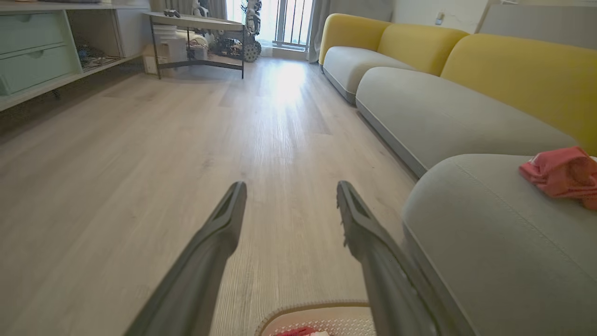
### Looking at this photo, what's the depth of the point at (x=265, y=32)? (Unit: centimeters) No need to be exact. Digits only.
333

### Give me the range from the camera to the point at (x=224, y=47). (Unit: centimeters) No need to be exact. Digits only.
298

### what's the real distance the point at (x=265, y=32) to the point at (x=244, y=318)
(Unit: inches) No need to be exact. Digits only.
146

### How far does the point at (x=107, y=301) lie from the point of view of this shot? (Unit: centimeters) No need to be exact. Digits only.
50

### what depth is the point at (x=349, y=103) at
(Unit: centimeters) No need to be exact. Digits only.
192

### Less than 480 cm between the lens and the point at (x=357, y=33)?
Yes

